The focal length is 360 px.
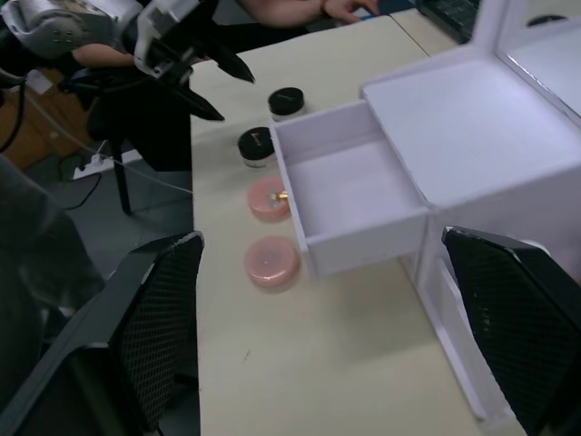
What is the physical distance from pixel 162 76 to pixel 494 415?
40.4 cm

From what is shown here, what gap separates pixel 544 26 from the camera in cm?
31.4

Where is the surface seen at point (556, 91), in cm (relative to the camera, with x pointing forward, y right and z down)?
(26.8, 20.1, -9.3)

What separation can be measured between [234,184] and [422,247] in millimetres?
248

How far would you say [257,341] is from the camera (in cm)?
31.3

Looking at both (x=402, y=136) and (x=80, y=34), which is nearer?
(x=402, y=136)

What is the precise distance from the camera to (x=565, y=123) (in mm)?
256

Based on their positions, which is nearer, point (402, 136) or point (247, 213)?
point (402, 136)

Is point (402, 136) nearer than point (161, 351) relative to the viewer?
No

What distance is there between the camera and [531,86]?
287 millimetres

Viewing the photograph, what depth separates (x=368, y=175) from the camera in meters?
0.315

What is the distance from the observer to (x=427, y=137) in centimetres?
27.2

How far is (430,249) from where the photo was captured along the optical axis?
0.263 meters

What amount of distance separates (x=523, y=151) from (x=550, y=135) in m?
0.026

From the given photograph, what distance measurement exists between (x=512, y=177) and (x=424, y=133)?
2.78 inches

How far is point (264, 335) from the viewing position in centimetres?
31.6

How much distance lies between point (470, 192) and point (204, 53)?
1.035 ft

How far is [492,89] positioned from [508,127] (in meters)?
0.050

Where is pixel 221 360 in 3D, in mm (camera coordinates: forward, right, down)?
(307, -60, 126)

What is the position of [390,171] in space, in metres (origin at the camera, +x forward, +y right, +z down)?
(0.314, 0.087, -0.038)

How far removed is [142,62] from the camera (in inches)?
14.07

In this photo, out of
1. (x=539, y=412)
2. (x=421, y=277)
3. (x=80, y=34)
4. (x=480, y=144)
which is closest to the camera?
(x=539, y=412)

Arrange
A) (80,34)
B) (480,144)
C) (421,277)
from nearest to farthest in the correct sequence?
(480,144) < (421,277) < (80,34)
